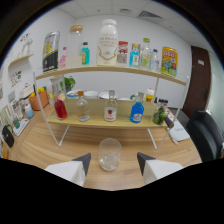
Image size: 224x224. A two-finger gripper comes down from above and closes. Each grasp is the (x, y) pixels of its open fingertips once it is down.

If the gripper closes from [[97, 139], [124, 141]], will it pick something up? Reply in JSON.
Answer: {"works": false, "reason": "slips"}

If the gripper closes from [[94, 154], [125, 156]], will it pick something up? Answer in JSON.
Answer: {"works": true}

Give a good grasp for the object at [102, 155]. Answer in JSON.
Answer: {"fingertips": [[96, 149], [123, 151]]}

